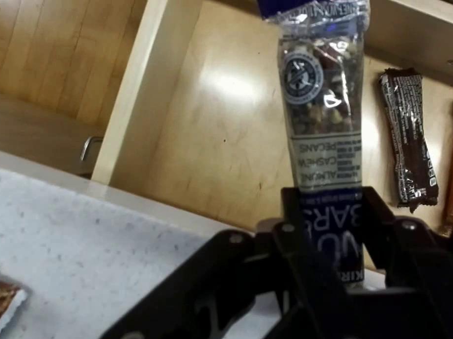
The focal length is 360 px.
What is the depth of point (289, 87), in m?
0.144
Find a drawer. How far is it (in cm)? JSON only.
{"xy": [193, 155], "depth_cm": 33.2}
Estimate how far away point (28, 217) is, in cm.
17.9
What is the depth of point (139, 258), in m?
0.182
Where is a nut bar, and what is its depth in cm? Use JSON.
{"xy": [400, 81], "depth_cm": 31.0}
